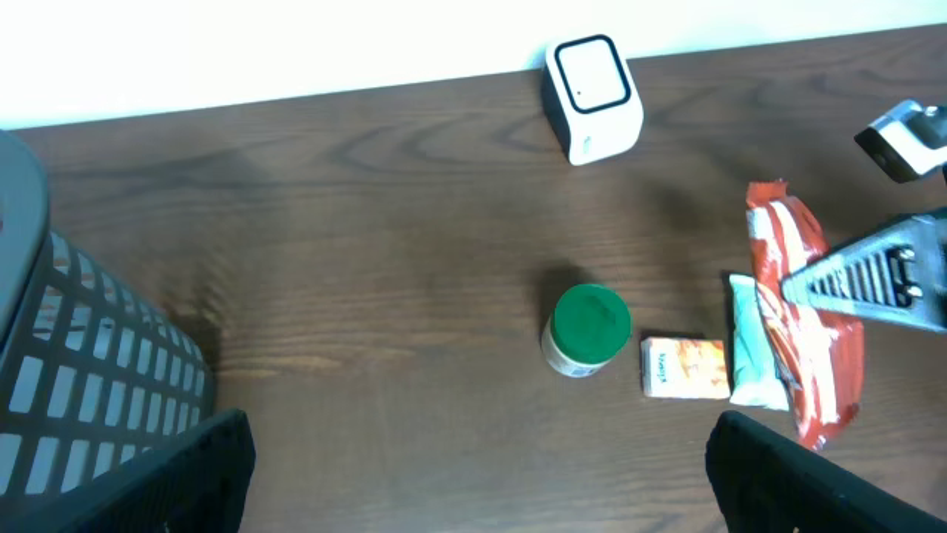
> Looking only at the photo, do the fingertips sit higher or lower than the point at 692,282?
lower
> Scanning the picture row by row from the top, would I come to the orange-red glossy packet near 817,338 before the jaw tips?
yes
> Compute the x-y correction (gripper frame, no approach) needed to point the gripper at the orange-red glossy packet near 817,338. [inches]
9 in right / 4 in down
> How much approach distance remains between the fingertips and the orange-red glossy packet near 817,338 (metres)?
0.18 m
